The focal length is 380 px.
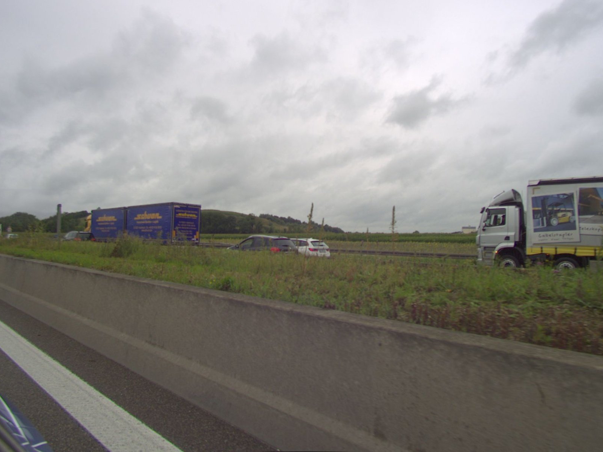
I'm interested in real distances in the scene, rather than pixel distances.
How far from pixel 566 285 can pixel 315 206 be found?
2707 mm

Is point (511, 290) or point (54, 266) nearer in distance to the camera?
point (511, 290)

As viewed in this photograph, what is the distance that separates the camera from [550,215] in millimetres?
14972

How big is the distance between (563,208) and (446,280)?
14.0 m

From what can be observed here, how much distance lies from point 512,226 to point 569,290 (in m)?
14.2

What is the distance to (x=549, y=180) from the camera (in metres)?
15.0

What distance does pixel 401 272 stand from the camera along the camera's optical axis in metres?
4.50

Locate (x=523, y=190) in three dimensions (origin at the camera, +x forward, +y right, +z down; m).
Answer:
(15.91, 9.46, -1.49)

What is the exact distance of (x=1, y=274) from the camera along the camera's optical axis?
8.66 metres

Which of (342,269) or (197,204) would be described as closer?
(342,269)

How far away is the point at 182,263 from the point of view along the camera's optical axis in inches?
265

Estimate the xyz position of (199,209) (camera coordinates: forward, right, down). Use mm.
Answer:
(29628, -8035, -1232)

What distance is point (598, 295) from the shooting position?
10.2 ft

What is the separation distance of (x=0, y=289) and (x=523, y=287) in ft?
32.7

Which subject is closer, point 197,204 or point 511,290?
point 511,290

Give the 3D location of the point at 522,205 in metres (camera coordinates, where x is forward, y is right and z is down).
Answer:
(15.80, 9.36, -0.87)

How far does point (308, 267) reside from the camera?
546 centimetres

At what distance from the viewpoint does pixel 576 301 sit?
9.63 ft

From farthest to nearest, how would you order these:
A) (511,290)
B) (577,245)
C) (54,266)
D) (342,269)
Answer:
(577,245), (54,266), (342,269), (511,290)

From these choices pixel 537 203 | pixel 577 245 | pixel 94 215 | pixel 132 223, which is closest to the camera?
pixel 577 245

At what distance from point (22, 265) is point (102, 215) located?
33644mm

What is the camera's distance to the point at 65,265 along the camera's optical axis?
6.33 metres

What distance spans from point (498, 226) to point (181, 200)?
2150cm
